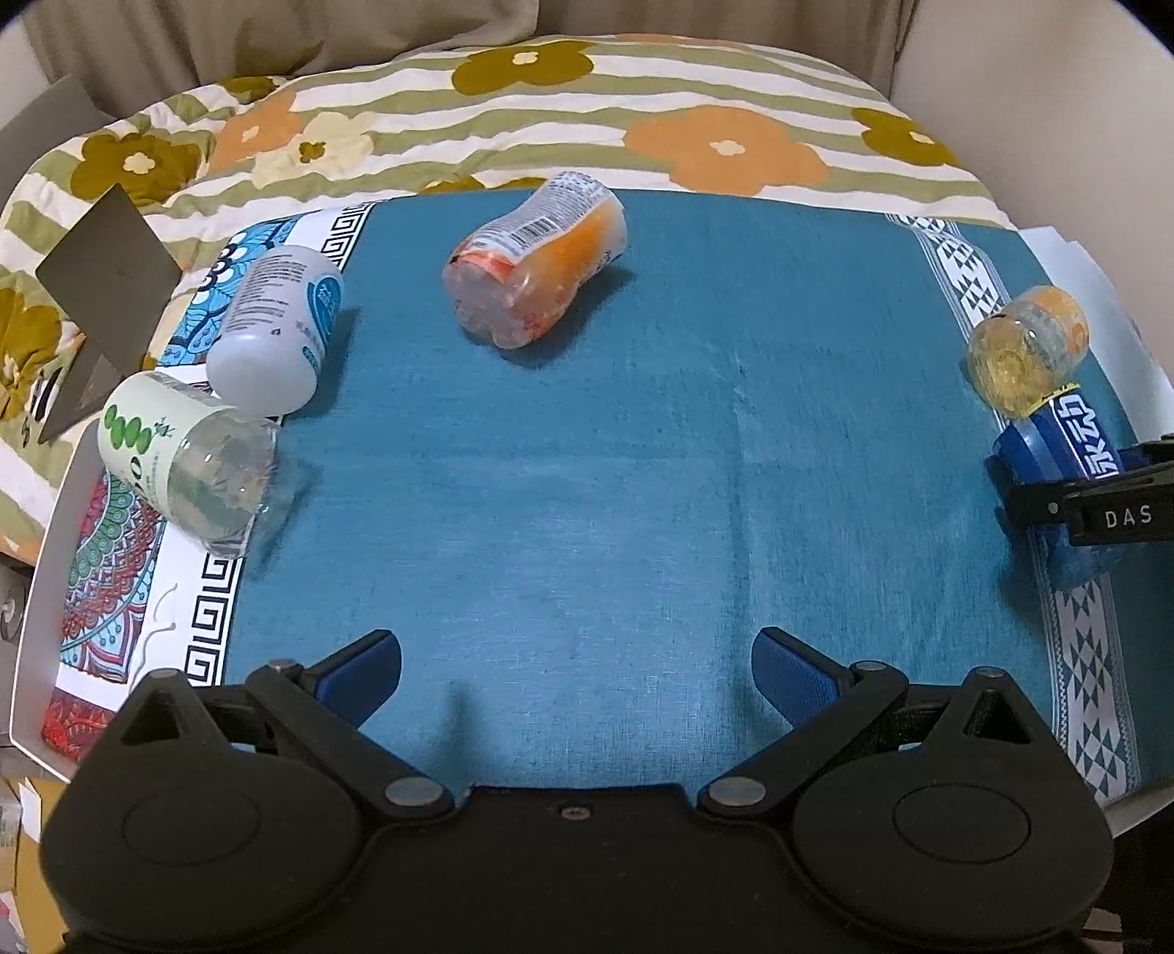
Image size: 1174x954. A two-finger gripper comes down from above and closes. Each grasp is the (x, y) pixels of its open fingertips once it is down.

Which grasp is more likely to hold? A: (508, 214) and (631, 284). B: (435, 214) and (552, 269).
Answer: A

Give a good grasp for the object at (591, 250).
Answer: [[423, 282], [585, 332]]

